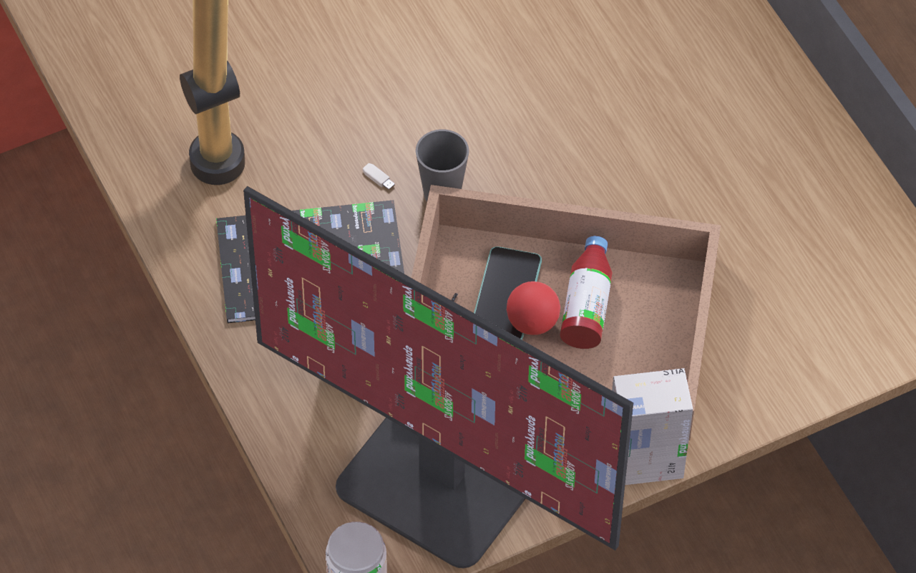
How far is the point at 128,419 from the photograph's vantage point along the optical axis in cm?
490.9

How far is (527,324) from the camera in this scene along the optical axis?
3.979 meters

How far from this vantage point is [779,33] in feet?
14.202

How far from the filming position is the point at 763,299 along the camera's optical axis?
4068mm

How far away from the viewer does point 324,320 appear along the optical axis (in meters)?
3.729

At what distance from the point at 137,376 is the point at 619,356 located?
3.964 ft

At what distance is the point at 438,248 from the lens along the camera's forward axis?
4108 mm

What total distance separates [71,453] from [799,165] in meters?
1.377

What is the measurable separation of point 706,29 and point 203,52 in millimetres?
813

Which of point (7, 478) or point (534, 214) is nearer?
point (534, 214)

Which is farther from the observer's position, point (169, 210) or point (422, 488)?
point (169, 210)

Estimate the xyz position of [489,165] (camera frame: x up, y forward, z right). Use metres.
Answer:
(0.171, 4.193, 0.044)

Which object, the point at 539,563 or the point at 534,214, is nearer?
the point at 534,214

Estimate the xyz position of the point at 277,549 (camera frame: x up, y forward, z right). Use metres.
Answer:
(-0.422, 4.774, -0.290)

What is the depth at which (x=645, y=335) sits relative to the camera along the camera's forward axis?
13.224ft

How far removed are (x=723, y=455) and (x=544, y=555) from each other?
89.3 cm

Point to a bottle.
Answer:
[587,296]

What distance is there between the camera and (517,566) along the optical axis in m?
4.760

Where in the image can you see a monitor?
(436, 395)
